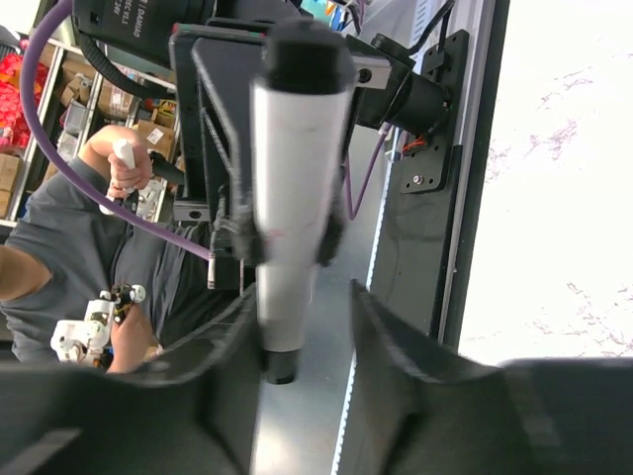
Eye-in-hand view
Seen from the camera, the point at 435,229 lies at a depth of 17.1in.
The point at 380,72 is at a depth of 5.9in.
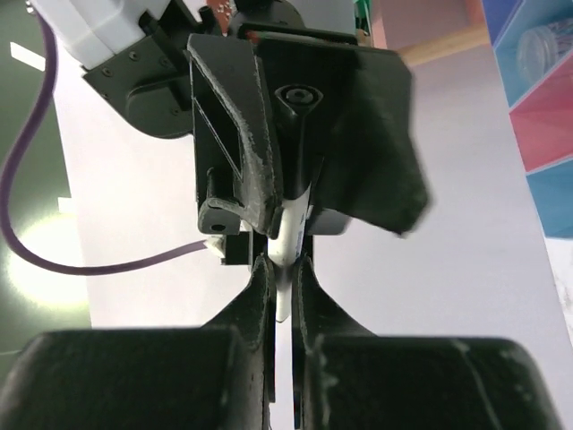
Seen from the camera, the point at 353,298 lies at a depth of 25.2in.
The point at 536,314 is at a depth of 22.2in.
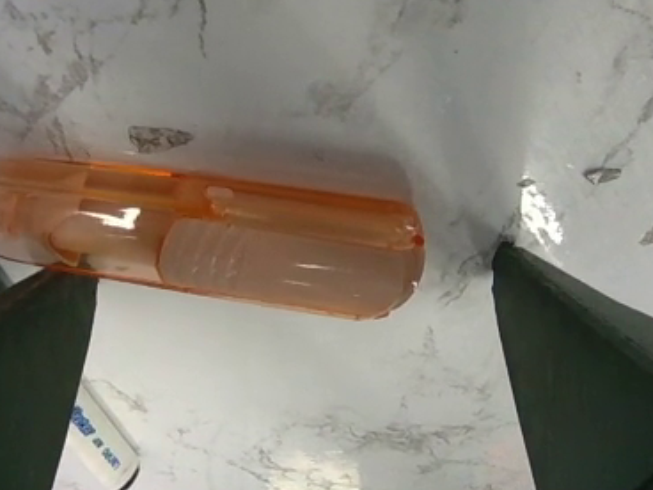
Seen from the camera, the point at 513,38 lies at a depth of 4.2in.
The point at 636,371 is at a depth of 3.5in.
